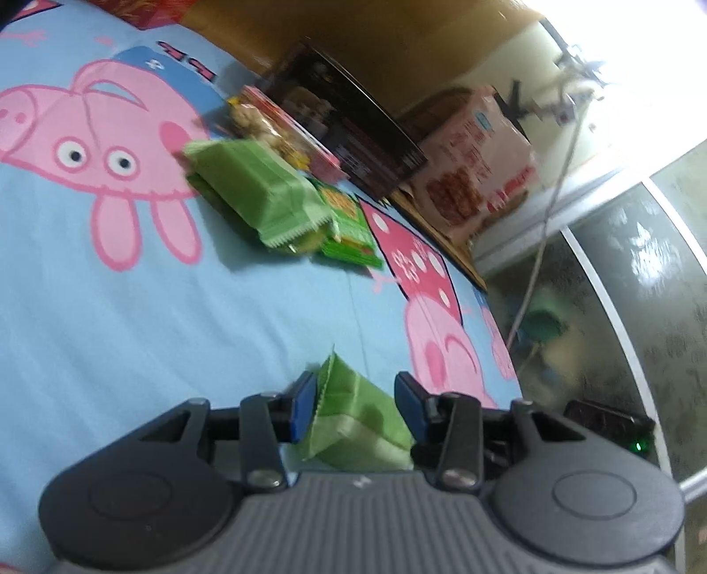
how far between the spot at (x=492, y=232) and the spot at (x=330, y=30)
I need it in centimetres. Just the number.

57.8

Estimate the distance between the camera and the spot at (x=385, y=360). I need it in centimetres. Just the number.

22.4

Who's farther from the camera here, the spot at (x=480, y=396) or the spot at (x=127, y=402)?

spot at (x=480, y=396)

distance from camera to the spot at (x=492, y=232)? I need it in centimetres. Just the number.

73.5

